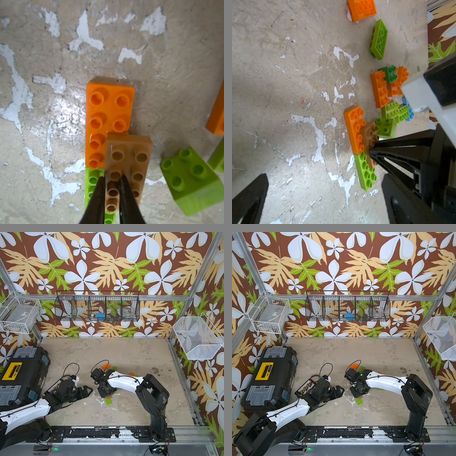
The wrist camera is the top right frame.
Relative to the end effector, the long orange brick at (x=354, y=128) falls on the right.
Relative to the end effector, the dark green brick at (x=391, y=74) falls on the right.
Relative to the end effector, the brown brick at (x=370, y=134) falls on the right.
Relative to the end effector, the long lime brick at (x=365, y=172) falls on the right.
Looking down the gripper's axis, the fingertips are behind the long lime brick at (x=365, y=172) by 8 centimeters.
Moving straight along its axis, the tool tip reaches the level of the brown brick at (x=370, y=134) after 10 centimeters.
